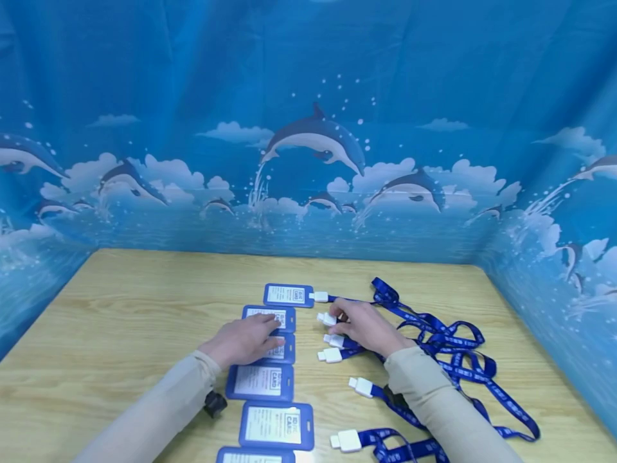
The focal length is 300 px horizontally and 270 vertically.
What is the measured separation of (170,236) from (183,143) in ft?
0.937

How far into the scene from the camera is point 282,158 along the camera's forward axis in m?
0.575

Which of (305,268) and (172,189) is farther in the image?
(305,268)

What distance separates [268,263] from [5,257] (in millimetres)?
528

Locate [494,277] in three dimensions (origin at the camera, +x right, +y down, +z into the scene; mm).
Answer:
(445, 122, 782)

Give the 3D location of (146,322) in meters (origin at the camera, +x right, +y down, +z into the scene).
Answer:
(-0.322, 0.201, 0.578)

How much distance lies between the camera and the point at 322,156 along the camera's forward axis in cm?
58.0

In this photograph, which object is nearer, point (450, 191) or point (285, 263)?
point (450, 191)

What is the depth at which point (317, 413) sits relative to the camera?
0.482 meters

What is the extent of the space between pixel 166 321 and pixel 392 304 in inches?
18.85

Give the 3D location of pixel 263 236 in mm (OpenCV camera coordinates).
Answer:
(-110, 13, 726)

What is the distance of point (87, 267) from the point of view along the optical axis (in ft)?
2.244

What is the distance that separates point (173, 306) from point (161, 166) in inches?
12.57

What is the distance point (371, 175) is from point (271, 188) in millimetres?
200

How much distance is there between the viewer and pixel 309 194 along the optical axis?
2.121ft

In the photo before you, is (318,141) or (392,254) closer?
(318,141)

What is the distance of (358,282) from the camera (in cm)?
74.8

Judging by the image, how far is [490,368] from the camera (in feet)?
1.897

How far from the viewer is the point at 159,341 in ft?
1.794

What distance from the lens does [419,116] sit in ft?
1.763

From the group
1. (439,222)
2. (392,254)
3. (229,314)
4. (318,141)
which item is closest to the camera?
(318,141)

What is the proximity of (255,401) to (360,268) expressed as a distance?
428 millimetres

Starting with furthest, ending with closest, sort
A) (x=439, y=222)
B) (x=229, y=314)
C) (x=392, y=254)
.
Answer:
(x=392, y=254) → (x=439, y=222) → (x=229, y=314)
